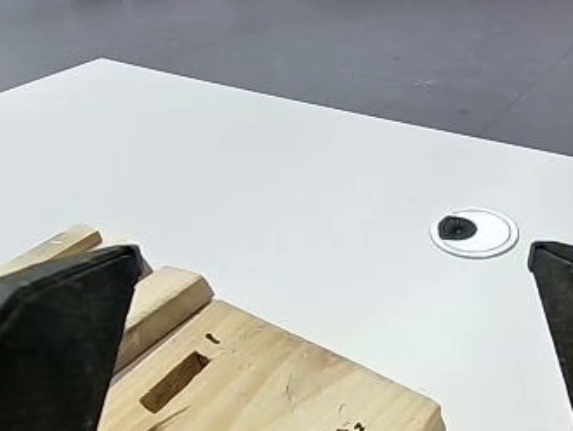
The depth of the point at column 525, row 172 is 40.6 centimeters.
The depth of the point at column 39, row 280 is 7.6 centimeters.
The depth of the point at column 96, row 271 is 8.8 centimeters.
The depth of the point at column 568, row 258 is 8.5 centimeters.
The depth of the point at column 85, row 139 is 60.9 centimeters.
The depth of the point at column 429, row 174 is 42.6 centimeters.
